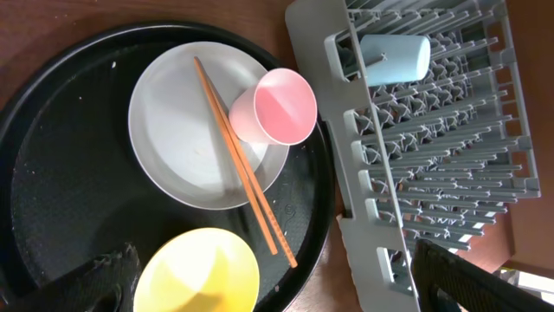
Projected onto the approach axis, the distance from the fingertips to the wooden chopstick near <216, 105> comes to 9.7 in.
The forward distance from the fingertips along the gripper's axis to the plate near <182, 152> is 8.2 in.
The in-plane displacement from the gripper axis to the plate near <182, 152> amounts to 4.1 in left and 2.4 in down.
